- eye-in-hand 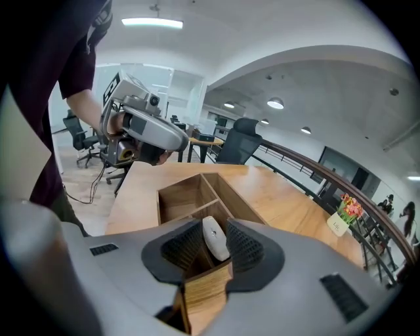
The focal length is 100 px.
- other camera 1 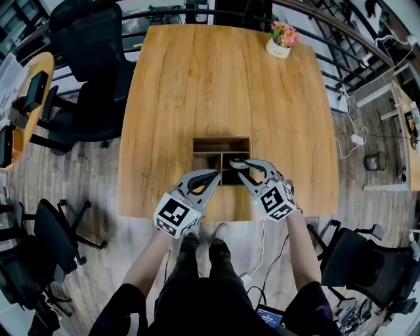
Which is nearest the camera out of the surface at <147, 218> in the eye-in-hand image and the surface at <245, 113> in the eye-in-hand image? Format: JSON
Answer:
{"value": "surface at <147, 218> in the eye-in-hand image"}
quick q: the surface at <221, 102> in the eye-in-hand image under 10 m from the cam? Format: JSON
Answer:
{"value": true}
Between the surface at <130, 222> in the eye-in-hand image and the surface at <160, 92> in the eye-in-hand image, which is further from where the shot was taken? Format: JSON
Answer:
{"value": "surface at <160, 92> in the eye-in-hand image"}
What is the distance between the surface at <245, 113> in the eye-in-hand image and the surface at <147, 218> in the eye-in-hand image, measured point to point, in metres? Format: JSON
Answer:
{"value_m": 6.94}
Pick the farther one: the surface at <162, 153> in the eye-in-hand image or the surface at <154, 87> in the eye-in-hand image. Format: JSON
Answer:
{"value": "surface at <154, 87> in the eye-in-hand image"}
